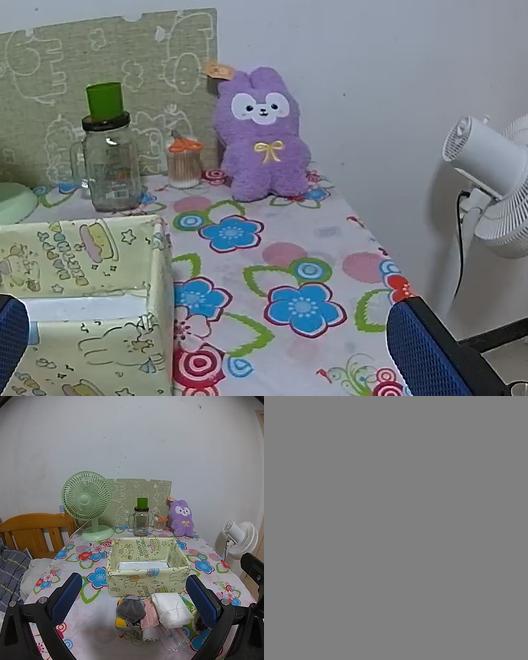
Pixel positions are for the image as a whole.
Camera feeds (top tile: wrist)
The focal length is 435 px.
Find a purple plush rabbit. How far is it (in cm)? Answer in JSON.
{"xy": [267, 134], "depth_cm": 63.6}
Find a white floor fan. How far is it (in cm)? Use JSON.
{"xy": [520, 180], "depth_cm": 61.7}
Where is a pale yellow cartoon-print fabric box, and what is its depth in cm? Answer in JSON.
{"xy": [98, 356], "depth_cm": 27.4}
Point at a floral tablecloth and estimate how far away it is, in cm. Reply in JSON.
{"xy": [302, 307], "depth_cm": 40.9}
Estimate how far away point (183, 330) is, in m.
0.39
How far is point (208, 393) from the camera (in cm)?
31.8
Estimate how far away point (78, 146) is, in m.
0.75
